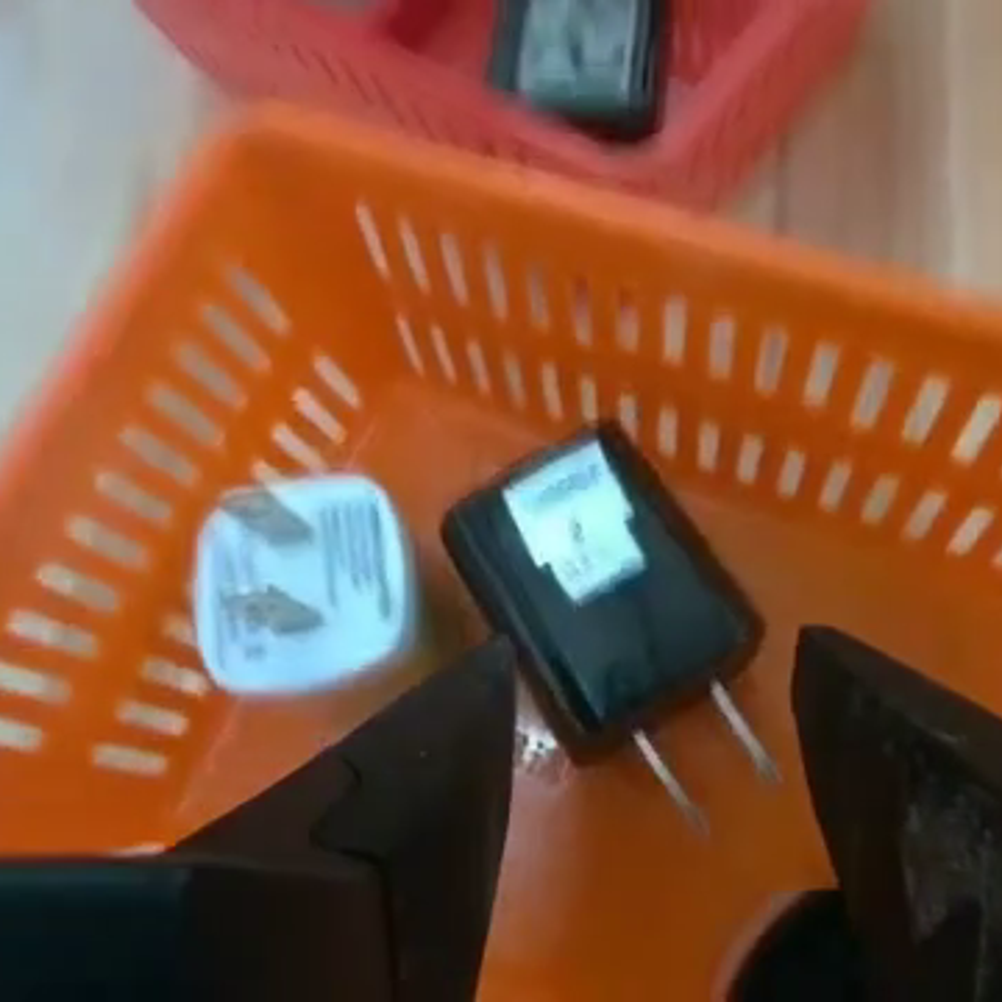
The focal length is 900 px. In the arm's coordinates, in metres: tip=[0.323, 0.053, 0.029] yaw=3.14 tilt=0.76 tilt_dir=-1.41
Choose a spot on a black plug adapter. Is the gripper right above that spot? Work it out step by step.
Black plug adapter: pixel (599, 591)
Going straight down, the gripper lands at: (672, 688)
Gap right in the picture ≈ -0.009 m
Gap up in the picture ≈ 0.013 m
Picture right, in the arm's axes = (cos(yaw), sin(yaw)) = (cos(3.14), sin(3.14)) = (-1.000, 0.002)
Picture up, in the arm's axes = (-sin(yaw), cos(yaw)) = (-0.002, -1.000)
Move = gap right × picture right + gap up × picture up = -0.009 × (-1.000, 0.002) + 0.013 × (-0.002, -1.000) = (0.009, -0.013) m
Goal = tip + move = (0.323, 0.053) + (0.009, -0.013) = (0.332, 0.040) m
Length of the move = √(0.009² + (-0.013)²) = 0.016 m
Lined up (within 0.02 m)? 0.016 < 0.02, so yes
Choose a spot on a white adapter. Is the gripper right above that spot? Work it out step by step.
White adapter: pixel (301, 585)
Going straight down, the gripper lands at: (672, 688)
Gap right in the picture ≈ -0.051 m
Gap up in the picture ≈ 0.015 m
Picture right, in the arm's axes = (cos(yaw), sin(yaw)) = (cos(3.14), sin(3.14)) = (-1.000, 0.002)
Picture up, in the arm's axes = (-sin(yaw), cos(yaw)) = (-0.002, -1.000)
Move = gap right × picture right + gap up × picture up = -0.051 × (-1.000, 0.002) + 0.015 × (-0.002, -1.000) = (0.051, -0.015) m
Goal = tip + move = (0.323, 0.053) + (0.051, -0.015) = (0.374, 0.038) m
Length of the move = √(0.051² + (-0.015)²) = 0.053 m
Lined up (within 0.02 m)? 0.053 ≥ 0.02, so no
